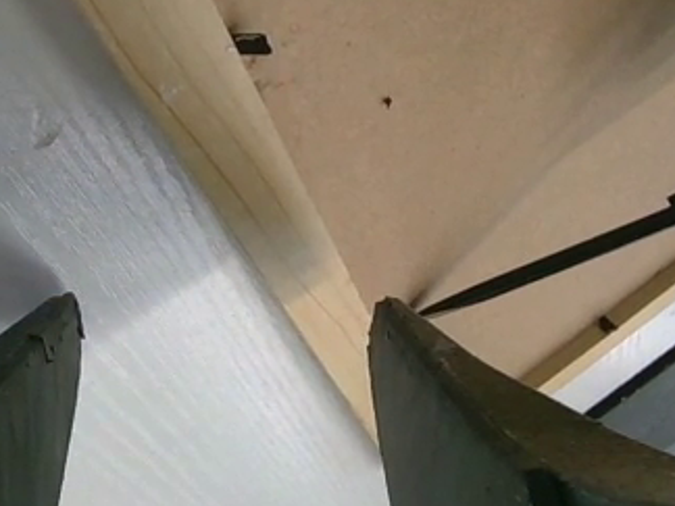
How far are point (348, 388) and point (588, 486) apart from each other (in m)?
0.159

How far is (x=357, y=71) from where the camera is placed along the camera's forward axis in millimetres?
147

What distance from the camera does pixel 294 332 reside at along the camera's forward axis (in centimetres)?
20.3

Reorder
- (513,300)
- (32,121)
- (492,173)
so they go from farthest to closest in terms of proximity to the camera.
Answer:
(513,300) > (492,173) > (32,121)

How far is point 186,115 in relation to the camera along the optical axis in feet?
0.430

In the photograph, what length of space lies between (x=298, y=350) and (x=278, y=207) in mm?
61

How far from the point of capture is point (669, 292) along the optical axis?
11.80 inches

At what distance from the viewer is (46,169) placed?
0.128m

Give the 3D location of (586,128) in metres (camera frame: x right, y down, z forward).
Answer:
(0.059, -0.030, 0.206)

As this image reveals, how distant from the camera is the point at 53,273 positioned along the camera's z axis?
14.4 cm

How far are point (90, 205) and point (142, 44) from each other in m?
0.034

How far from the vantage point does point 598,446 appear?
0.282 ft

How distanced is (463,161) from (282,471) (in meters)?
0.118

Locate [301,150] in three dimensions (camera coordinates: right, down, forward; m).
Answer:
(-0.007, -0.019, 0.153)

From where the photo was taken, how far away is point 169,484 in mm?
220

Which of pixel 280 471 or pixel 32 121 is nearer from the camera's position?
pixel 32 121

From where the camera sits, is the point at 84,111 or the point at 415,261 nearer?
the point at 84,111

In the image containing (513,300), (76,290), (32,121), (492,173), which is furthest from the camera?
(513,300)

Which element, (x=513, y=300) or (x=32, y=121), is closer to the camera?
(x=32, y=121)

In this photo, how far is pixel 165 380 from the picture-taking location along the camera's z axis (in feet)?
0.611

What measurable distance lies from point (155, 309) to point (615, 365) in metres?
0.259

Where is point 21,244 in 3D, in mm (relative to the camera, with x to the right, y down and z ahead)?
(-54, -1, 135)

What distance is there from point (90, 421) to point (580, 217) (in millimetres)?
143
